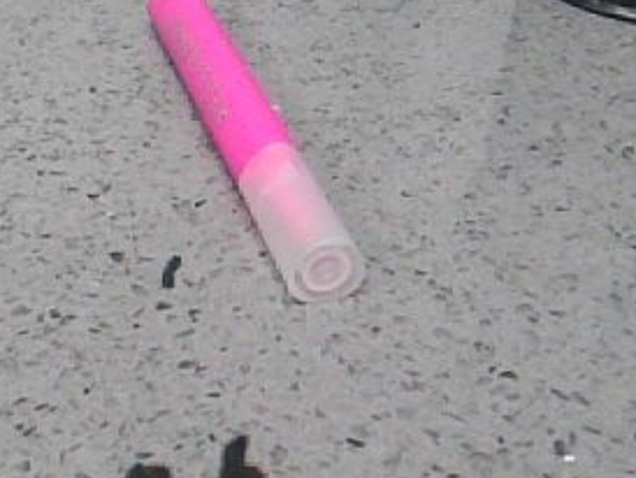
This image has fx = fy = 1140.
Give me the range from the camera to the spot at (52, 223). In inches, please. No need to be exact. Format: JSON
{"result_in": 9}
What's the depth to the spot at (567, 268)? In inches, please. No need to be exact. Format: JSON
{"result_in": 9}
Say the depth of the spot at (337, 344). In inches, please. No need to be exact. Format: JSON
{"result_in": 8}
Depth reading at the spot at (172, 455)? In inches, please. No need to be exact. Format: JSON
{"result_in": 7}
